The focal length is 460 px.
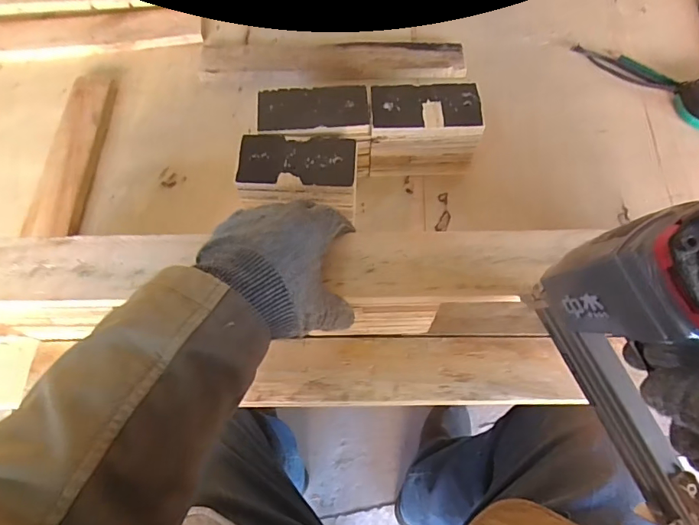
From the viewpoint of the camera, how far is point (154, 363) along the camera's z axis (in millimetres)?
247

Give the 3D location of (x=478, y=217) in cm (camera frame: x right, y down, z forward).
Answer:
(14.9, -5.2, 53.1)

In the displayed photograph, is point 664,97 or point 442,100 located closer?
point 442,100

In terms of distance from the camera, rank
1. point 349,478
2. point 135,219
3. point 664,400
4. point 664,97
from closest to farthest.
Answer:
point 664,400 → point 135,219 → point 664,97 → point 349,478

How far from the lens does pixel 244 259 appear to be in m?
0.303

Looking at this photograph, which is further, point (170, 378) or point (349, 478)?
point (349, 478)

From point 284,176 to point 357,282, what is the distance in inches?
5.74

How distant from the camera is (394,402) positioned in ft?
1.439

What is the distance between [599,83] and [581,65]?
0.034 meters

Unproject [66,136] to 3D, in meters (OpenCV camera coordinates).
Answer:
(-0.338, -0.151, 0.551)

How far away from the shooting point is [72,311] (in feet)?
1.228

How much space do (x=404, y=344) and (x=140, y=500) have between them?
280mm

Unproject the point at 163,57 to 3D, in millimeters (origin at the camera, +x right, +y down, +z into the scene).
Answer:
(-252, -277, 623)

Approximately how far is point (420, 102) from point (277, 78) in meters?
0.216

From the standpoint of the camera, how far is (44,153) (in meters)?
0.572

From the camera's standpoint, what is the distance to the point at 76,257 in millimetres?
374

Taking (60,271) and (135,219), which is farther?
(135,219)

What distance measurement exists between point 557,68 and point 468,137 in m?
0.232

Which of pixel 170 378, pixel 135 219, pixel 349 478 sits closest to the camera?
pixel 170 378

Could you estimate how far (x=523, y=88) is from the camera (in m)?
0.600

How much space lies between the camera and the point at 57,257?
1.227ft

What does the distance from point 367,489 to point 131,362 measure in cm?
82.8

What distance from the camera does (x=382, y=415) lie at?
99.4cm
